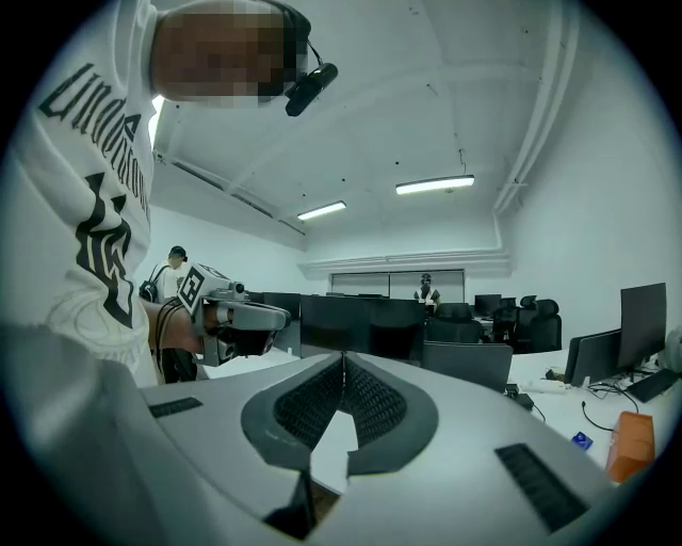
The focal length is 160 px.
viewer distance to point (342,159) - 244.6cm
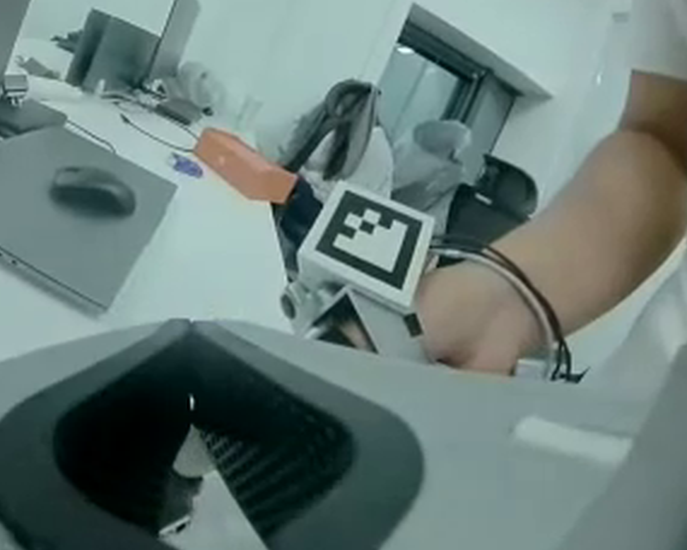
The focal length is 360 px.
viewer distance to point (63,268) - 26.4cm
